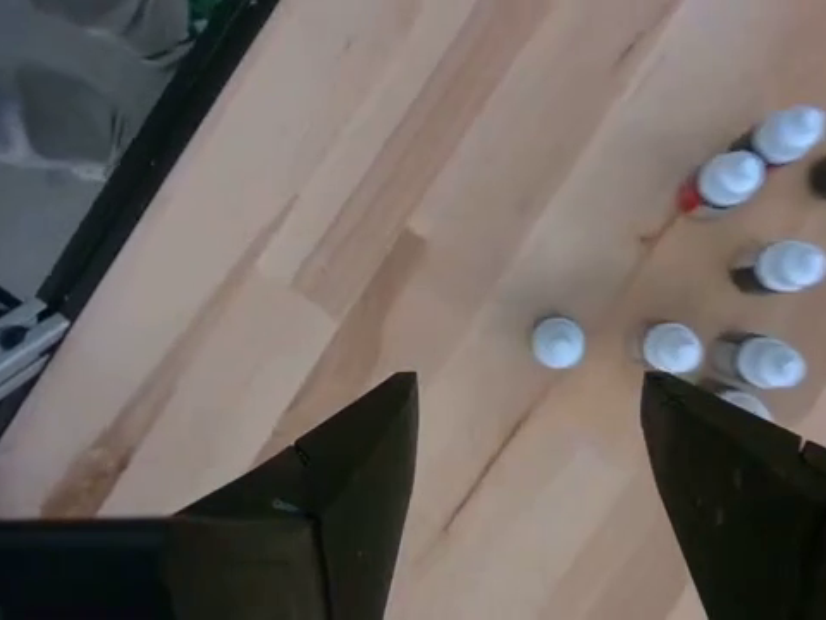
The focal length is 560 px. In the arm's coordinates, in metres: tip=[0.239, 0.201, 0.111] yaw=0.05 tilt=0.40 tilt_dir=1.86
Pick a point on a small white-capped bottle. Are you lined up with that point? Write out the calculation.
Small white-capped bottle: pixel (558, 334)
Going straight down, the gripper lands at: (543, 369)
Gap right in the image ≈ 0.005 m
Gap up in the image ≈ 0.011 m
Image right, in the arm's axes = (cos(yaw), sin(yaw)) = (cos(0.05), sin(0.05)) = (0.999, 0.050)
Image up, in the arm's axes = (-sin(yaw), cos(yaw)) = (-0.050, 0.999)
Move = gap right × image right + gap up × image up = 0.005 × (0.999, 0.050) + 0.011 × (-0.050, 0.999) = (0.004, 0.011) m
New position = tip + move = (0.239, 0.201) + (0.004, 0.011) = (0.243, 0.212) m
Distance to move = √(0.004² + 0.011²) = 0.012 m
Lined up (within 0.02 m)? 0.012 < 0.02, so yes
